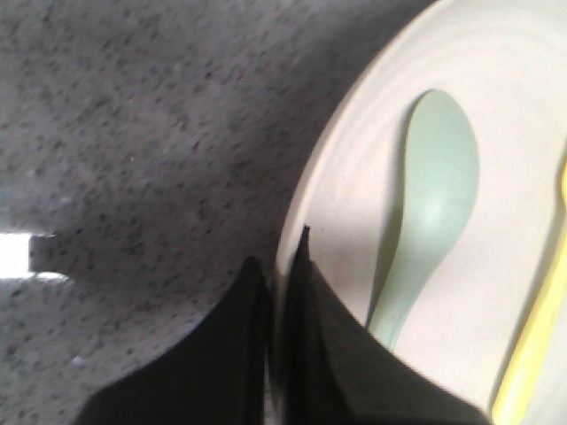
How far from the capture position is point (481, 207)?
7.50 inches

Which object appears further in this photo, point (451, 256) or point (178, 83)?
point (451, 256)

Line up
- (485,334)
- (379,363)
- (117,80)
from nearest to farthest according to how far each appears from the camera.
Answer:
(379,363)
(117,80)
(485,334)

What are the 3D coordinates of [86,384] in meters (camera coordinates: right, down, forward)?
(-0.074, 0.072, 0.163)

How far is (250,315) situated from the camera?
0.088 metres

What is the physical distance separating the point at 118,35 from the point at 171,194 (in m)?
0.061

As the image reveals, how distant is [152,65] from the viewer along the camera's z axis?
0.535 ft

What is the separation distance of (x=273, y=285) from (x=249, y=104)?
0.271 feet

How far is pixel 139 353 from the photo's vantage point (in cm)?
16.8

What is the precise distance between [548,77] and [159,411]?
0.200 meters

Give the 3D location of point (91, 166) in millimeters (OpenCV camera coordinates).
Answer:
(-70, -9, 159)

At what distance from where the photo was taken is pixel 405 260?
176mm

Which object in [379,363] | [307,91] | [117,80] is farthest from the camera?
[307,91]

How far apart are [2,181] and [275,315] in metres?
0.109

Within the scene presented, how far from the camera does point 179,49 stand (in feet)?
0.543

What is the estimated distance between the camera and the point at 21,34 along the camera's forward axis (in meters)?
0.150

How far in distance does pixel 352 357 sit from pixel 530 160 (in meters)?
0.166

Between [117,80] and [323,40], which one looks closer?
[117,80]

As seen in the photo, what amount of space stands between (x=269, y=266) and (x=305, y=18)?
0.103m

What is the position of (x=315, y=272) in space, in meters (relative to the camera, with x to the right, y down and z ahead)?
(0.008, 0.020, 0.108)

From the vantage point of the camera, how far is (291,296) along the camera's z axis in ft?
0.359

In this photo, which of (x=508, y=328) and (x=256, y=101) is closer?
(x=256, y=101)

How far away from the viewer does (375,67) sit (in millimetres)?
134
